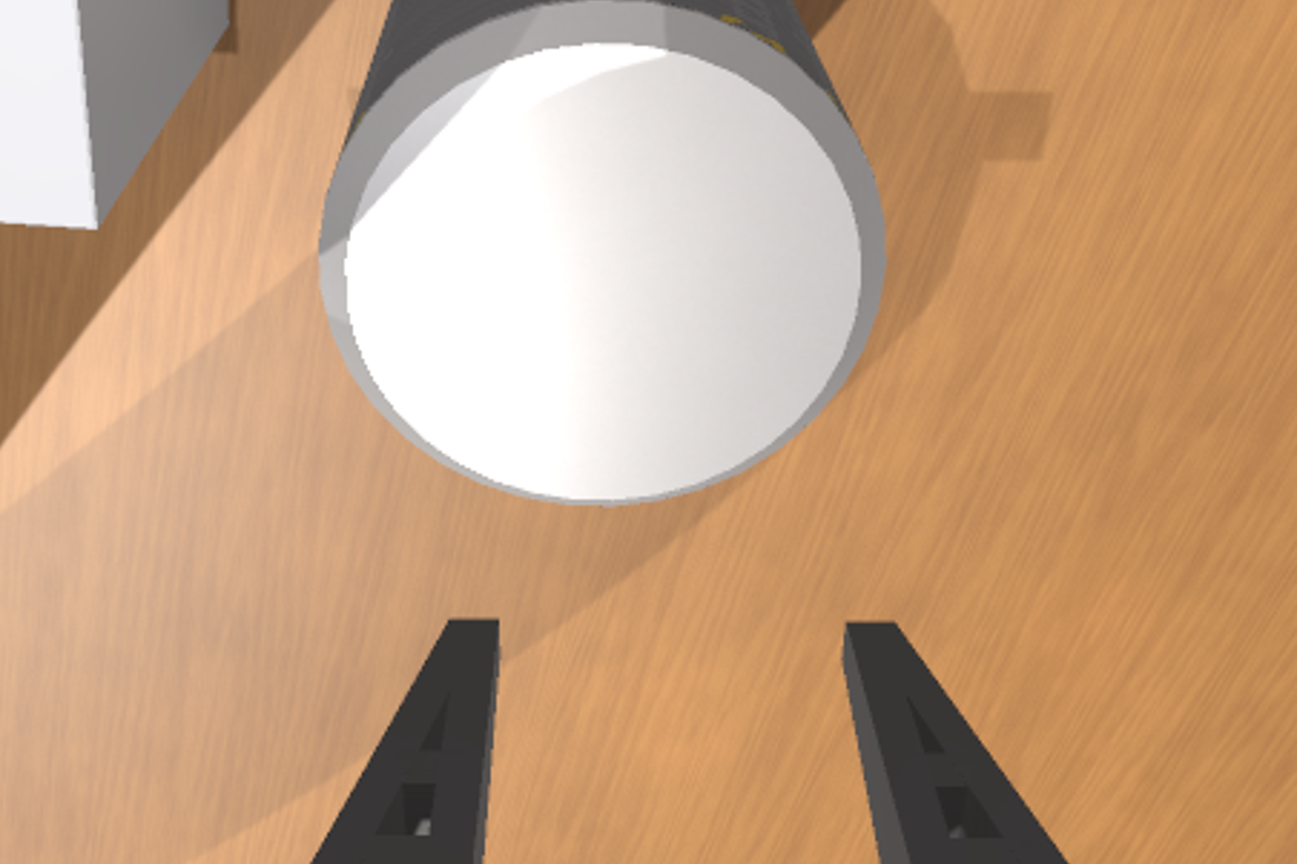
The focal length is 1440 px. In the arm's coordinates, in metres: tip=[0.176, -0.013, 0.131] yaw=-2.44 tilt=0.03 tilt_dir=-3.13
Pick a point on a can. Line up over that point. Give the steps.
Can: pixel (598, 188)
Going straight down, the gripper lands at: (638, 306)
Error right in the picture ≈ -0.006 m
Error up in the picture ≈ 0.017 m
Picture right, in the arm's axes = (cos(yaw), sin(yaw)) = (cos(-2.44), sin(-2.44)) = (-0.764, -0.645)
Picture up, in the arm's axes = (-sin(yaw), cos(yaw)) = (0.645, -0.764)
Move = error right × picture right + error up × picture up = -0.006 × (-0.764, -0.645) + 0.017 × (0.645, -0.764) = (0.016, -0.009) m
New position = tip + move = (0.176, -0.013) + (0.016, -0.009) = (0.192, -0.022) m
Distance to move = √(0.016² + (-0.009)²) = 0.018 m
Lined up before moving (within 0.02 m)? 0.018 < 0.02, so yes
